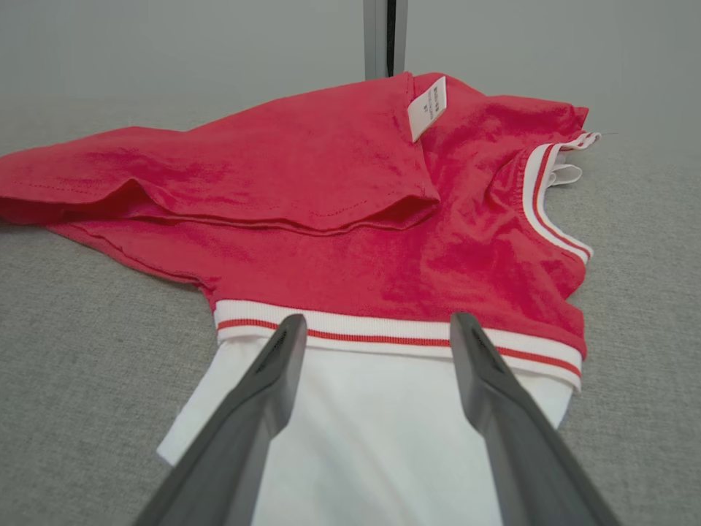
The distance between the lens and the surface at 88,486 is 13.0 cm.
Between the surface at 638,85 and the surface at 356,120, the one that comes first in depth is the surface at 356,120.
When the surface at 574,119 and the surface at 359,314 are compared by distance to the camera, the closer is the surface at 359,314.
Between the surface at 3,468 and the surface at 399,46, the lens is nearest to the surface at 3,468.
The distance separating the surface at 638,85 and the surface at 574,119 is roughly 39.4 cm.
